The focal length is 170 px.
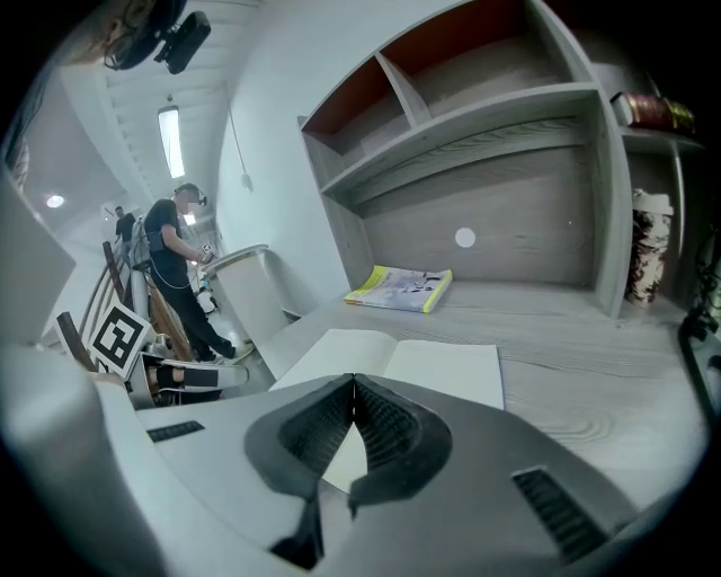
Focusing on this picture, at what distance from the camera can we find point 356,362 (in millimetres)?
260

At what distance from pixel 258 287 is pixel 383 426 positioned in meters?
1.122

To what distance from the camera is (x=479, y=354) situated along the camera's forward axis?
0.625ft

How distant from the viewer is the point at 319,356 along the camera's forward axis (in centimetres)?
29.7

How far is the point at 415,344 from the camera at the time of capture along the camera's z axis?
25.2cm

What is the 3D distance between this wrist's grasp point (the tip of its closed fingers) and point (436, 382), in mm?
139

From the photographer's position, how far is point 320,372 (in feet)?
0.838

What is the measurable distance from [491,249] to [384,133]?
40.4cm

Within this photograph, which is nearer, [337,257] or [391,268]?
[391,268]

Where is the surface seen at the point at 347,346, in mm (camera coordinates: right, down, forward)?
(-19, 103, 306)

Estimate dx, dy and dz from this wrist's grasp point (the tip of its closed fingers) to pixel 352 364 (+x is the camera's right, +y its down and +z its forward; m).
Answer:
(-0.002, 0.063, 0.151)

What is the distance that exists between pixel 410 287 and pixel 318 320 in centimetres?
26.0

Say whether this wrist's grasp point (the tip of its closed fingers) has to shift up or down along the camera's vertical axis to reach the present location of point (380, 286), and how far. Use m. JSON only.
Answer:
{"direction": "up", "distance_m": 0.066}

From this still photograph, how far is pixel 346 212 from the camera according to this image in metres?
0.502

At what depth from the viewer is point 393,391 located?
84 millimetres

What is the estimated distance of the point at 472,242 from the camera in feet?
1.174

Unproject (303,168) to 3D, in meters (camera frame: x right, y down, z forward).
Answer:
(-0.237, -0.538, 0.634)

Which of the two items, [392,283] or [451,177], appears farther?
[392,283]

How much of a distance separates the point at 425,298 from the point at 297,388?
323 mm

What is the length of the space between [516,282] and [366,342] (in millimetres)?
368

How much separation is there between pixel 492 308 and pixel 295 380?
371 mm

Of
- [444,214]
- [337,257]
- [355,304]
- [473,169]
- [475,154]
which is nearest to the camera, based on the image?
[475,154]

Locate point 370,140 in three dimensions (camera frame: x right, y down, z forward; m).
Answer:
(0.035, -0.429, 0.390)

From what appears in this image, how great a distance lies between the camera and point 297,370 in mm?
275

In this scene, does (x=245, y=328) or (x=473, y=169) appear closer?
(x=473, y=169)

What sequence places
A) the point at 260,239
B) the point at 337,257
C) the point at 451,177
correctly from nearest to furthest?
1. the point at 451,177
2. the point at 337,257
3. the point at 260,239

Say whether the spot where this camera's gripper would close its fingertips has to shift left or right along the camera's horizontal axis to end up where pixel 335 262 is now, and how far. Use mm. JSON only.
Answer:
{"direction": "left", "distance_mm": 96}
